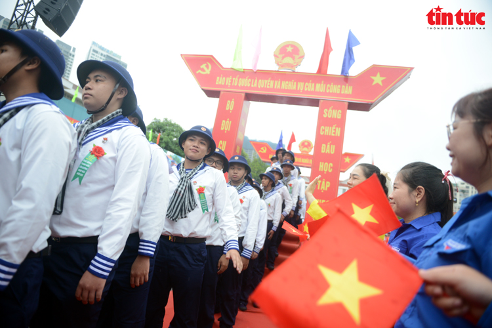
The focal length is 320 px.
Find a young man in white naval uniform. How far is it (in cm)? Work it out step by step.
Location: (254, 258)
Opposite edges: (243, 309), (260, 186)
Span in the image = √((260 − 243)² + (309 − 186)²) = 124 px
Actual span ≈ 128.0 cm
Depth = focal length × actual span / span in the image = 320 × 128.0 / 124 = 330.3 cm
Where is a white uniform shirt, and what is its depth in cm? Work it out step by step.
Location: (106, 193)
Opposite edges: (88, 270), (126, 119)
Span in the image = √((126 − 88)² + (270 − 119)²) = 156 px
Actual span ≈ 65.1 cm
Depth = focal length × actual span / span in the image = 320 × 65.1 / 156 = 133.5 cm
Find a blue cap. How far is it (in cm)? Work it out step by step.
Location: (116, 75)
Opposite edges: (84, 61), (136, 102)
Span in the image = √((136 − 84)² + (102 − 61)²) = 66 px
Actual span ≈ 32.0 cm
Depth = focal length × actual span / span in the image = 320 × 32.0 / 66 = 155.2 cm
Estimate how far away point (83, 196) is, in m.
1.303
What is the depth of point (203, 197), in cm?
202.0
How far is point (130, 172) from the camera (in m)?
1.357
